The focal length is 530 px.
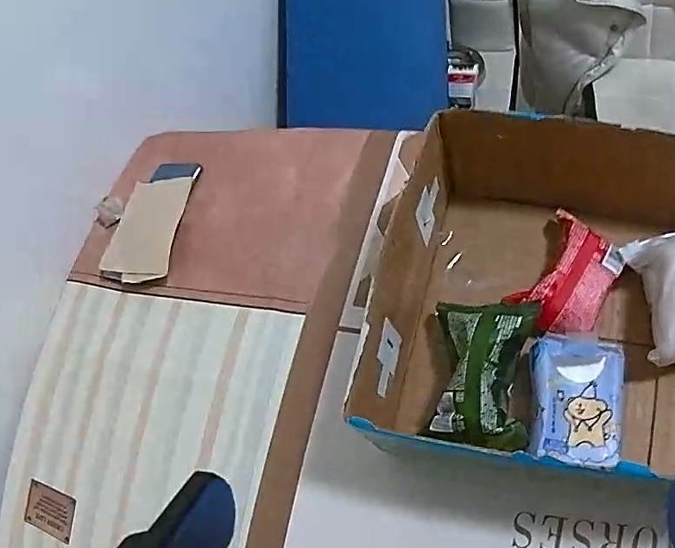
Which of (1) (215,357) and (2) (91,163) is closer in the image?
(1) (215,357)

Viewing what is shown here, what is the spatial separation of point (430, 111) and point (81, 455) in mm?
770

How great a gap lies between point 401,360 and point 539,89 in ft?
2.91

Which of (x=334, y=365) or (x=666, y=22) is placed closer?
(x=334, y=365)

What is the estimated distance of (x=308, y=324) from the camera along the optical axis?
0.49 m

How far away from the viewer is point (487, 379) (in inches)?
14.13

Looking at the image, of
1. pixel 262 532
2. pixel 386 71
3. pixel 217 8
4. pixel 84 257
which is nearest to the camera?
pixel 262 532

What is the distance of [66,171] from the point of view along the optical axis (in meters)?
0.58

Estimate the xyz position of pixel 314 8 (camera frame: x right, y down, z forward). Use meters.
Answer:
(-0.064, -0.498, 0.911)

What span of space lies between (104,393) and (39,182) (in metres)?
0.25

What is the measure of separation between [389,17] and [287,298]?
2.092ft

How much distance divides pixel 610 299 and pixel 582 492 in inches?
6.61

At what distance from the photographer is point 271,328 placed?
49.5 centimetres

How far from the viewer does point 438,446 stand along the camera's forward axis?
31.2 centimetres

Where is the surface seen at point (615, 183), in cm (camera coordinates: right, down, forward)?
(23.7, -8.4, 41.0)

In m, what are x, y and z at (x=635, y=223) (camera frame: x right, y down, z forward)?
(0.272, -0.051, 0.432)

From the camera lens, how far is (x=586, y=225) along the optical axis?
0.42 meters

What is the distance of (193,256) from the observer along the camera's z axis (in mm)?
565

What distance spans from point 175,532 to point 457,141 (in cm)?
40.8

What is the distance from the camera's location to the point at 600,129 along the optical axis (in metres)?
0.37

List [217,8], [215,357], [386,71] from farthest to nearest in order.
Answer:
1. [386,71]
2. [217,8]
3. [215,357]

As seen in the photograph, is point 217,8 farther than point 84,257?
Yes

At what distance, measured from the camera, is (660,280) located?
35.7 cm
